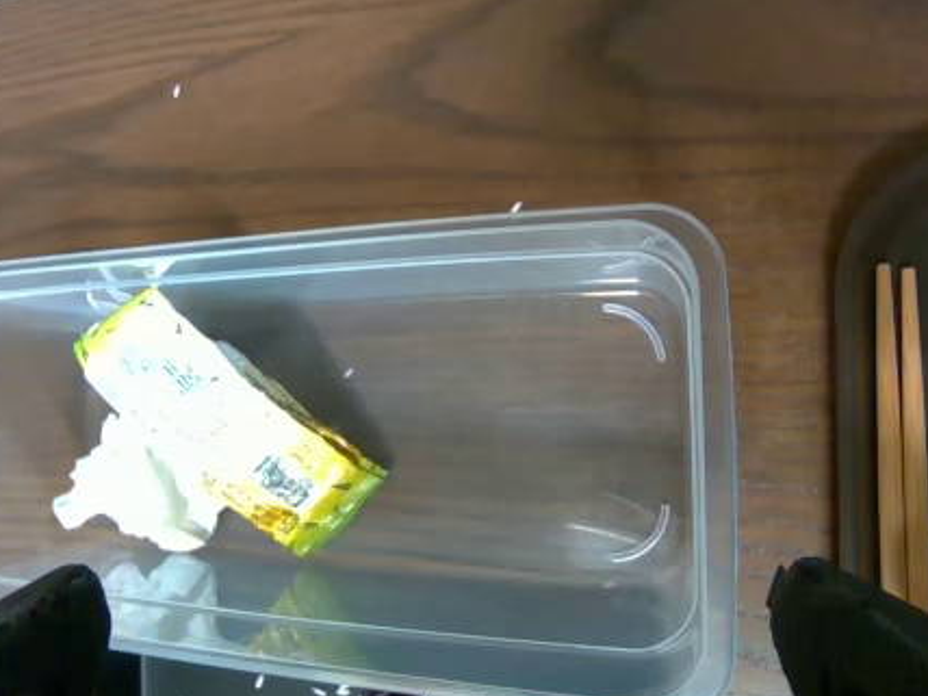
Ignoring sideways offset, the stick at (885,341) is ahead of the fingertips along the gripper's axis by 14.8 centimetres.
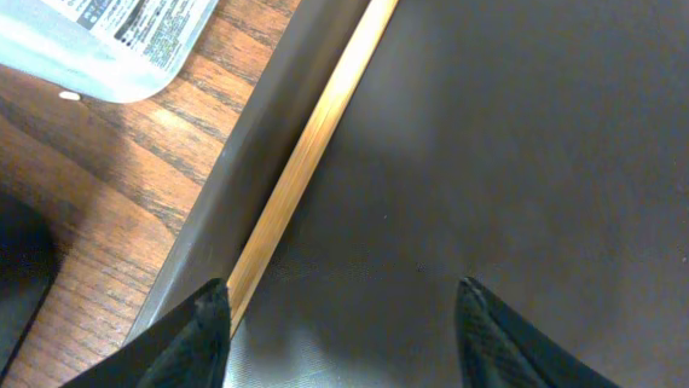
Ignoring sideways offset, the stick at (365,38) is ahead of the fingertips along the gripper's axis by 5.4 centimetres.
